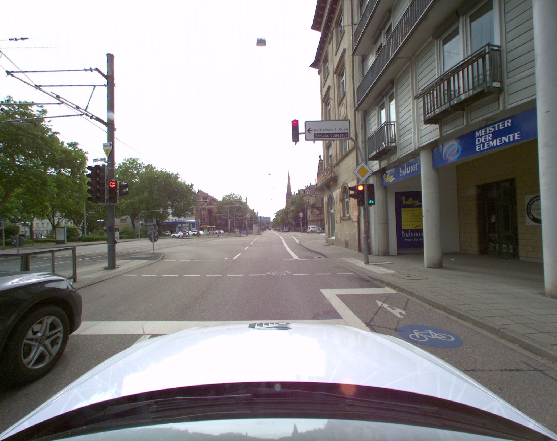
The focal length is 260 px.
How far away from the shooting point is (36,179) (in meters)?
28.9

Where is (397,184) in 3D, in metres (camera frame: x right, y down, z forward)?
(5.61, -1.68, 12.58)

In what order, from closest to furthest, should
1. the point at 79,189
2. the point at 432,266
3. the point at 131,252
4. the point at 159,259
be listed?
1. the point at 432,266
2. the point at 159,259
3. the point at 131,252
4. the point at 79,189

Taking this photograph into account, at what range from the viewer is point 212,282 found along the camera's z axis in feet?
22.9

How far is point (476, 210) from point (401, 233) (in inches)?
120

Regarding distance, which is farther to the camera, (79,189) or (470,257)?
(79,189)

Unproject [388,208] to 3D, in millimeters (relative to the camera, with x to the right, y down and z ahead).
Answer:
(5144, -526, 12522)

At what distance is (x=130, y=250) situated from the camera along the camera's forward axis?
61.7ft

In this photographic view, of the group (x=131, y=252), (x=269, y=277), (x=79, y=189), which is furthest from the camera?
(x=79, y=189)

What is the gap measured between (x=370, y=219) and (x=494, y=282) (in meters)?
6.79

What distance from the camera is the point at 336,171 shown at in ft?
58.9

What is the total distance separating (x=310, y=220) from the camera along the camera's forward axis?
7403cm

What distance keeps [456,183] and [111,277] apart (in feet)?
48.1

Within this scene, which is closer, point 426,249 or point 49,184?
point 426,249

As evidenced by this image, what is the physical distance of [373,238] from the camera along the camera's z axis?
1259 cm

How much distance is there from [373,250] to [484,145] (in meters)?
6.68

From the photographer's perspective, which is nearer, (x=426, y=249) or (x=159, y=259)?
(x=426, y=249)

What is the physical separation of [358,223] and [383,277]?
684cm

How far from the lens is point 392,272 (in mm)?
8104

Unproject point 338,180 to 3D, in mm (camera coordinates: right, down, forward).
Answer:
(3940, -2612, 17625)

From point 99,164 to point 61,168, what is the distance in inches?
1451

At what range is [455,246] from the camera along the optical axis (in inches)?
494

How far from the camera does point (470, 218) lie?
39.0ft
